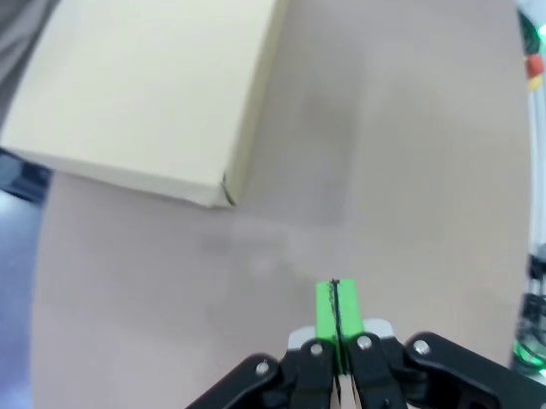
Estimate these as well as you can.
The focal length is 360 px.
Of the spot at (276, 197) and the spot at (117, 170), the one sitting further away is the spot at (276, 197).
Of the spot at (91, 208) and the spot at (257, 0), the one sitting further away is the spot at (91, 208).
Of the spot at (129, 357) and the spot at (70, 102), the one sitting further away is the spot at (129, 357).
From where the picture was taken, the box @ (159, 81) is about 26.4 centimeters away.
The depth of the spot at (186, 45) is 27.0 centimeters.
